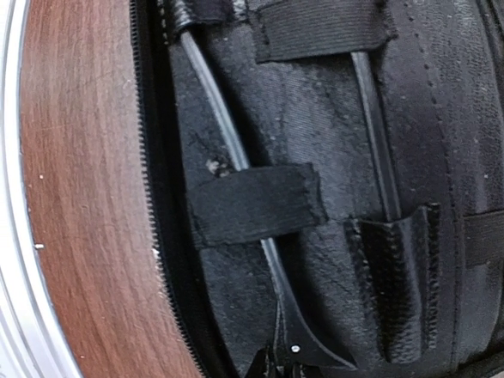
<question>Looking through the back of a transparency of this image, is the small pocket at pixel column 399, row 275 on the left or right of the elastic strap at pixel column 253, row 204?</question>
<answer>left</answer>
<question>If the picture were gradually cropped from its left side, which of the thin black stick at pixel column 225, row 128 or the small pocket at pixel column 399, row 275 would survive longer?</question>
<answer>the small pocket</answer>
<question>Reading the photo row by row from the top, which of the thin black stick at pixel column 225, row 128 or the elastic strap at pixel column 253, row 204 would you reach first?</question>
<answer>the thin black stick</answer>
